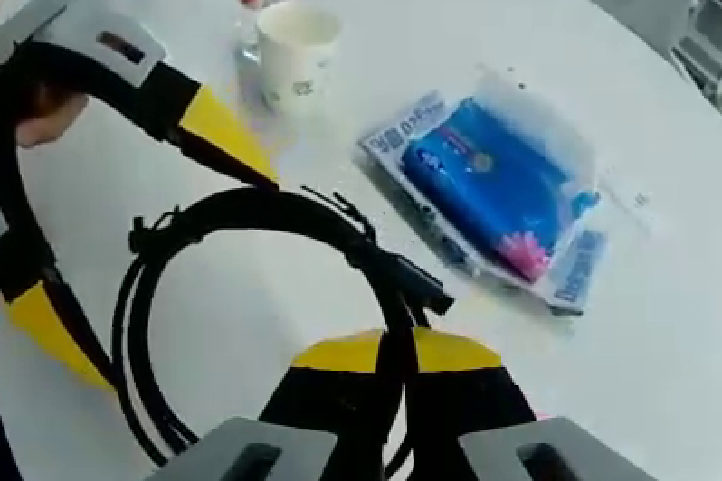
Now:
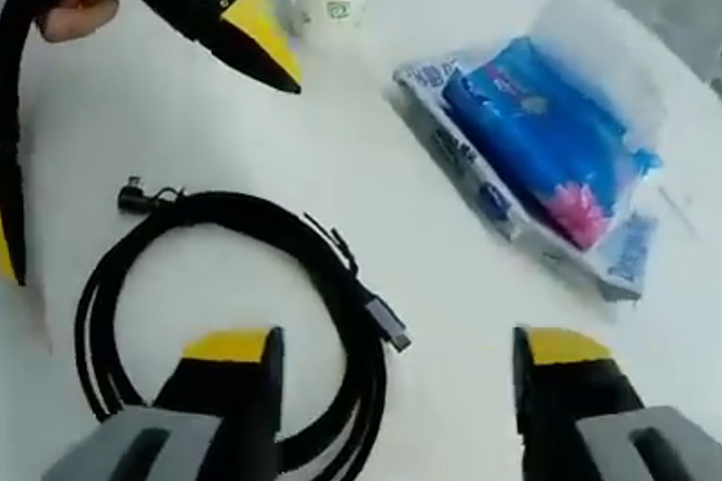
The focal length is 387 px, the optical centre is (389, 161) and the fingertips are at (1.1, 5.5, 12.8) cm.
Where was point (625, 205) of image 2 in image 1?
[566, 242]
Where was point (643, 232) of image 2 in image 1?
[591, 250]
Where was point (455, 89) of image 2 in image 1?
[412, 158]
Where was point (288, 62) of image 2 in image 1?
[258, 160]
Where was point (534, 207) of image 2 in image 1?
[488, 252]
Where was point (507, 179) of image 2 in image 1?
[464, 231]
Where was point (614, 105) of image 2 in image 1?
[553, 156]
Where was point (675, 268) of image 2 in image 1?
[629, 270]
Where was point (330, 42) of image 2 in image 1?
[298, 113]
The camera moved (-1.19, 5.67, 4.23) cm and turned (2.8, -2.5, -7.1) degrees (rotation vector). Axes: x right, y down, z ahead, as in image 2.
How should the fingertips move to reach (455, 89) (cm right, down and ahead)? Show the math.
Same point in image 1: (412, 158)
Lens distortion: small
Corrected for the turn = (412, 158) rotated by (-2.8, 2.5, 7.1) degrees = (428, 181)
Shift in y = 181 - 89 = 92 px
Pixels from centre = 181 - 161 = 20 px
Depth = (focal length * move down - pixels from centre * move ahead) / shift = (387 * 5.67 - 20 * 4.23) / 92 = (2194.29 - 84.6) / 92 = 2109.69 / 92 = 22.9 cm
Right of the camera = (x - centre x) * depth / focal length = (455 - 389) * 22.9 / 387 = 3.9 cm
Down from the camera = (y - centre y) * depth / focal length = (89 - 161) * 22.9 / 387 = -4.3 cm
From the fingertips = (right, down, depth) - fingertips = (3.9, -4.3, 22.9) - (1.1, 5.5, 12.8) = (2.8, -9.8, 10.1) cm
Would closing now pinch that exact spot? no
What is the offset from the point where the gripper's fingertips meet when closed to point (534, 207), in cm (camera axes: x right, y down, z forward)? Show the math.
Same point in image 1: (488, 252)
Lens distortion: small
Corrected for the turn = (488, 252) rotated by (-2.8, 2.5, 7.1) degrees = (494, 286)
Shift in y = 286 - 207 = 79 px
Pixels from centre = 286 - 161 = 125 px
Depth = (focal length * move down - pixels from centre * move ahead) / shift = (387 * 5.67 - 125 * 4.23) / 79 = (2194.29 - 528.75) / 79 = 1665.54 / 79 = 21.1 cm
Right of the camera ~ 8.3 cm
Down from the camera ~ 2.6 cm
From the fingertips = (right, down, depth) - fingertips = (8.3, 2.6, 21.1) - (1.1, 5.5, 12.8) = (7.2, -2.9, 8.3) cm
Would closing now pinch that exact spot? no
